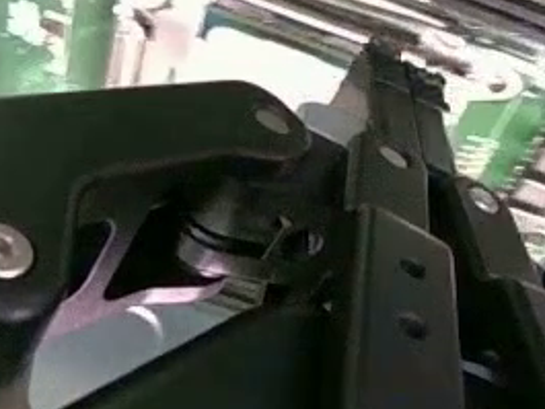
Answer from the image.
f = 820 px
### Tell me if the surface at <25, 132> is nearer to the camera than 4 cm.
No.

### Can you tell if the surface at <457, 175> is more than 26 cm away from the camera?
No.

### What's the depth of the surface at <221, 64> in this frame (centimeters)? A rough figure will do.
19

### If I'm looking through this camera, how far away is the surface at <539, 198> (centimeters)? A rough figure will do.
20

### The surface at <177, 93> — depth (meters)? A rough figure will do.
0.11

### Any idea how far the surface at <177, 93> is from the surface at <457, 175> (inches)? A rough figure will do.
2

